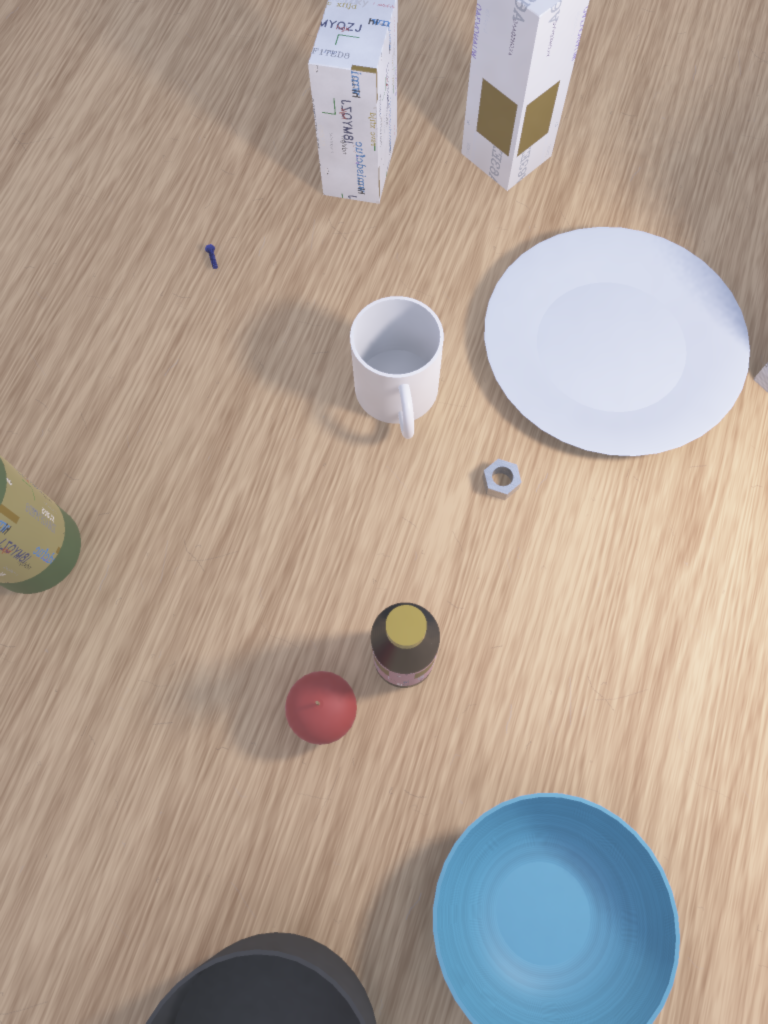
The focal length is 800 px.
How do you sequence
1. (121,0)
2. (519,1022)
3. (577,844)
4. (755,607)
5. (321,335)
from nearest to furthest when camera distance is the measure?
(519,1022)
(577,844)
(755,607)
(321,335)
(121,0)

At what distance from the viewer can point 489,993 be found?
0.610m

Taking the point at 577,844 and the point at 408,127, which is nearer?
the point at 577,844

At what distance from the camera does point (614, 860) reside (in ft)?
2.105

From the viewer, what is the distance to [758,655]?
2.355ft

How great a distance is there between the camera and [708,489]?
77.1 cm

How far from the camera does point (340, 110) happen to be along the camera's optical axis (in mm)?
776

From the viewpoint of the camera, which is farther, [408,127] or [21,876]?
[408,127]

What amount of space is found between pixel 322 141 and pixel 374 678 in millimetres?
538

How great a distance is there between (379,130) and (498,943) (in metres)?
0.748

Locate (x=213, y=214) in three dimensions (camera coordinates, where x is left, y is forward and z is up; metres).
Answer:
(0.188, 0.887, 0.328)

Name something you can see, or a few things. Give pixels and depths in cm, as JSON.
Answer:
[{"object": "bowl", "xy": [555, 917], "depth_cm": 64.6}, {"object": "mug", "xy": [396, 350], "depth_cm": 82.2}]

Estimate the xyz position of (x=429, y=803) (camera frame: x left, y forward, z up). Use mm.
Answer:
(-38, 679, -246)

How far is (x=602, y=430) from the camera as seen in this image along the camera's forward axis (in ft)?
2.558

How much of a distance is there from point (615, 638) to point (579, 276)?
1.252 ft

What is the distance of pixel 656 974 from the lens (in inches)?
23.46

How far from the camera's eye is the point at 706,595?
737mm

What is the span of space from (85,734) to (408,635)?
320 mm
